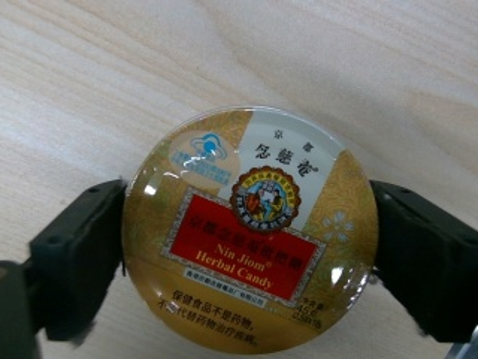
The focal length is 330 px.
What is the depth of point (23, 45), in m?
0.104
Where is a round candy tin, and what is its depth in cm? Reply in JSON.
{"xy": [250, 225], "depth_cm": 7.6}
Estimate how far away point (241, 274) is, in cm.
7.8
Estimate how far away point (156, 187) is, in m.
0.075
